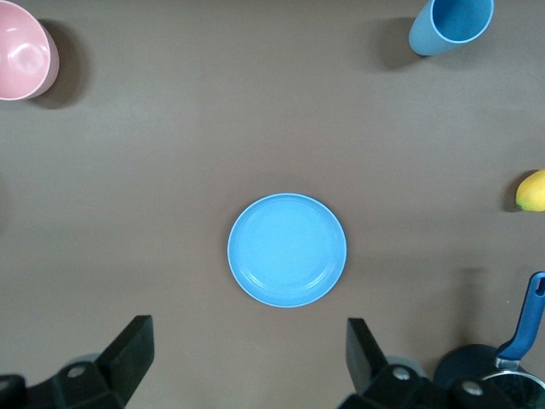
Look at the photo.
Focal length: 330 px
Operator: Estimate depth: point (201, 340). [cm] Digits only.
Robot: 60.5
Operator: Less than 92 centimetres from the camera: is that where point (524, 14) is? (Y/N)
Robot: Y
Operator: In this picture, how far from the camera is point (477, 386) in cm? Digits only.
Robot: 9.5
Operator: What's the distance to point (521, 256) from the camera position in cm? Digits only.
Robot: 56.8
